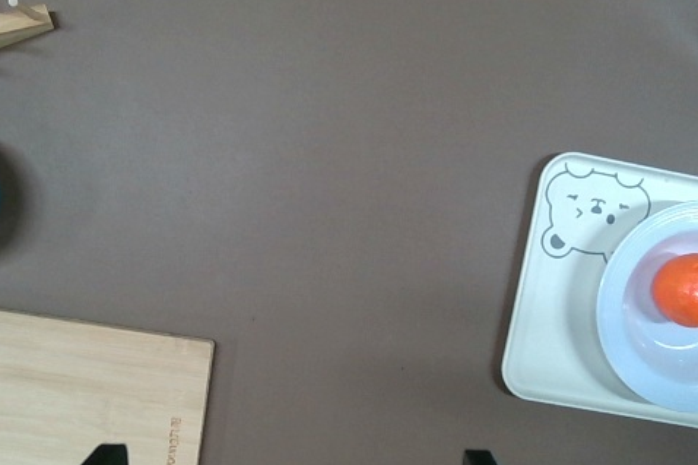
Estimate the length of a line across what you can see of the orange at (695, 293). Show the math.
Actual span ≈ 7.5 cm
Edge pixels: (695, 253), (695, 326)
Span in the image = 326 - 253 = 73 px
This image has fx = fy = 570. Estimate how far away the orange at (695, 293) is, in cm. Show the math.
Depth = focal length * actual span / span in the image = 570 * 7.5 / 73 = 58.6 cm
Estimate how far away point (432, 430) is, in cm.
61.4
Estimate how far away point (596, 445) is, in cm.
62.2
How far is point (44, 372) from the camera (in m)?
0.579
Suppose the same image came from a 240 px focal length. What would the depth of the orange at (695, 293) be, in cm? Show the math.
Depth = focal length * actual span / span in the image = 240 * 7.5 / 73 = 24.7 cm
